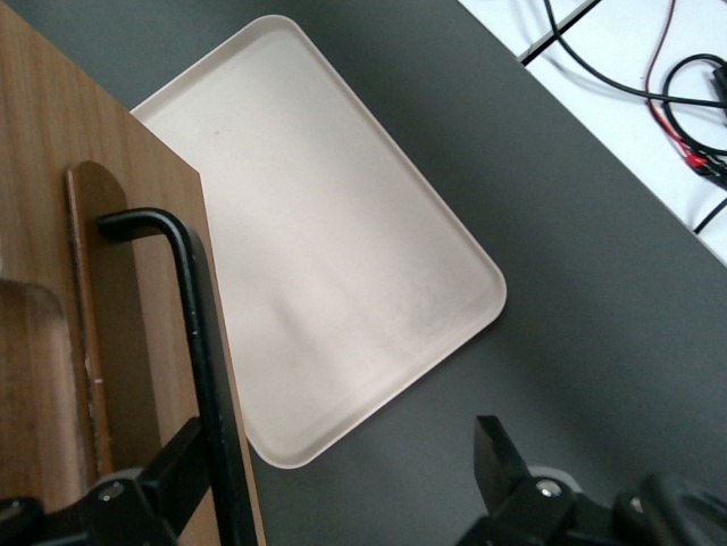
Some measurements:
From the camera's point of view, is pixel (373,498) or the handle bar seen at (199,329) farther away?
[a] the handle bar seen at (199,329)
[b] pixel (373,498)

b

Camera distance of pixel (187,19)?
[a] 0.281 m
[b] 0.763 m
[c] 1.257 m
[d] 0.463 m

d

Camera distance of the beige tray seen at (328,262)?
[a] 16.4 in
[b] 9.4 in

a

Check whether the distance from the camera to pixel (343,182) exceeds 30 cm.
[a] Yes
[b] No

a

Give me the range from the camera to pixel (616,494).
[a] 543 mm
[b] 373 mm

b

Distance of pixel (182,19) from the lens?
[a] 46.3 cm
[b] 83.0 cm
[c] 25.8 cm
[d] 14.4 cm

a

